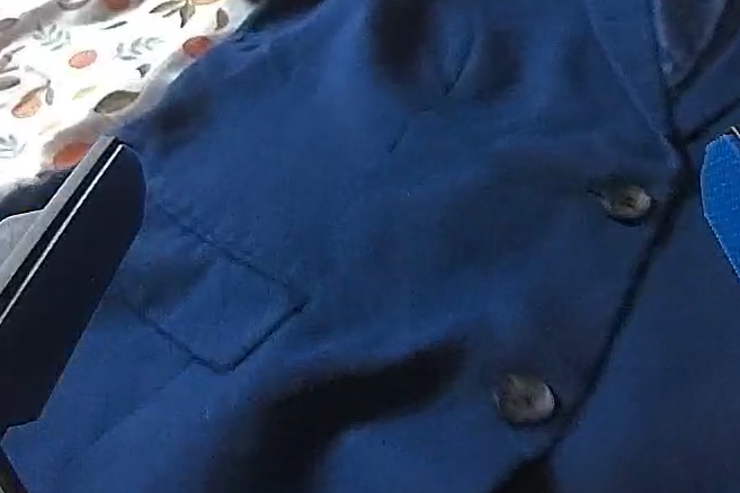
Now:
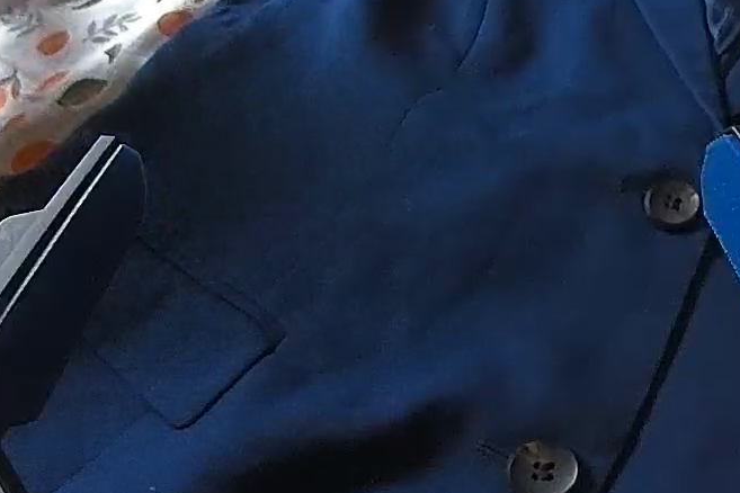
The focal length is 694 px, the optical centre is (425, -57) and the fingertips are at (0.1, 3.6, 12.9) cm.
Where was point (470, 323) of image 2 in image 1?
[462, 288]
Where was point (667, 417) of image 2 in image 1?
[625, 360]
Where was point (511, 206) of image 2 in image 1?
[495, 200]
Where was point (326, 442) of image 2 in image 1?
[347, 378]
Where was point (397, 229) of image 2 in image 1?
[399, 216]
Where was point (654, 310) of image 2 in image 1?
[612, 280]
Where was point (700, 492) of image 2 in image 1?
[651, 414]
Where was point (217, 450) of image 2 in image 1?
[255, 388]
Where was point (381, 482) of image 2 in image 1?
[392, 411]
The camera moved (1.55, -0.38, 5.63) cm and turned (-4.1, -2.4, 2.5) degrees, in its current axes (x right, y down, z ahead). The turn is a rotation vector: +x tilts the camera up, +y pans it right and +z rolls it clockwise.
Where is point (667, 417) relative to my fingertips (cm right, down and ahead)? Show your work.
Match in image 1: (625, 360)
Lens distortion: too large to triangulate
Depth by eye: about 14.6 cm
Right of the camera: about 6.5 cm
Down from the camera: about 12.7 cm
Offset = (right, down, depth) - fingertips = (6.5, 12.7, 14.6) - (0.1, 3.6, 12.9) = (6.4, 9.1, 1.7) cm
Between the fingers? no
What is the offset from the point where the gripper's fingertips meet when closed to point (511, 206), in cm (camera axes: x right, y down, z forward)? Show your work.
Match in image 1: (495, 200)
Lens distortion: noticeable, but triangulation still works here
Without the rotation = (495, 200) rotated by (4.1, 2.4, -2.5) degrees = (532, 142)
Shift in y = 142 - 206 = -64 px
Pixels from centre = 142 - (-57) = 199 px
Depth = (focal length * move down - pixels from centre * move ahead) / shift = (694 * (-0.38) - 199 * 5.63) / (-64) = (-263.72 - 1120.37) / (-64) = -1384.09 / (-64) = 21.6 cm
Right of the camera: about 2.9 cm
Down from the camera: about 8.7 cm
Offset = (right, down, depth) - fingertips = (2.9, 8.7, 21.6) - (0.1, 3.6, 12.9) = (2.8, 5.1, 8.7) cm
Between the fingers? no
